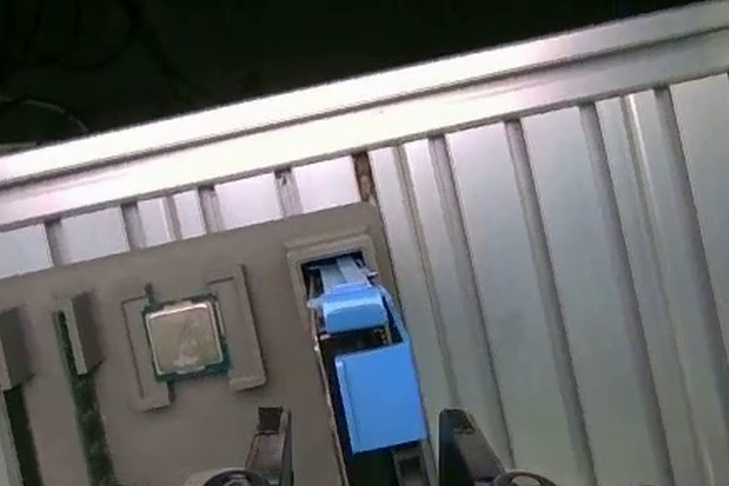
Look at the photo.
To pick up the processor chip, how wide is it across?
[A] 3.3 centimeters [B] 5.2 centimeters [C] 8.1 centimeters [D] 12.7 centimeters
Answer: A
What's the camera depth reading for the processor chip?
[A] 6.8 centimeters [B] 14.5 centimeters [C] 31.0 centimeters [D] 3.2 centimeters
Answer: C
